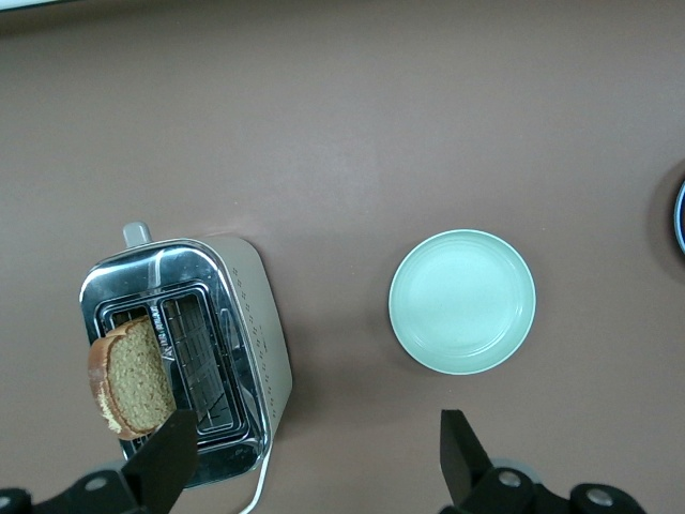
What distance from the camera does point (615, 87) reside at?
55.5cm

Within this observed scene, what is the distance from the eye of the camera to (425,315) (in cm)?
57.6

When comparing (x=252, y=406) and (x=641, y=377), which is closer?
(x=252, y=406)

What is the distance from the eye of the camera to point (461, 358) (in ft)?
1.895

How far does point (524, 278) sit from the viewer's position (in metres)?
0.561

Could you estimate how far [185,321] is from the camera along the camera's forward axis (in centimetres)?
42.4

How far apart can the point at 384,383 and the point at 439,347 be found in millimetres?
94

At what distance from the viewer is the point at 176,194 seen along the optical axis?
1.879 ft

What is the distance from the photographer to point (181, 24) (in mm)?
554

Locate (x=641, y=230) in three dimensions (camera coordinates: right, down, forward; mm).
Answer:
(410, -43, 570)

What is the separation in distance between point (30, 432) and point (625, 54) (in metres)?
0.990

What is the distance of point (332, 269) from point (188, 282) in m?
0.225

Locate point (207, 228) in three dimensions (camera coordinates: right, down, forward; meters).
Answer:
(-0.193, -0.046, 0.576)

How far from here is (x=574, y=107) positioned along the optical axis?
0.558m

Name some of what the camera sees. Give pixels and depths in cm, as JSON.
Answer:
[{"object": "bread slice", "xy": [134, 375], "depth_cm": 38.7}, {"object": "pale green plate", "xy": [462, 302], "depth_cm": 57.5}]

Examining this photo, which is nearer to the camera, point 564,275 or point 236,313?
point 236,313

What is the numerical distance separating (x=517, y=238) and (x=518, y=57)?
243 mm
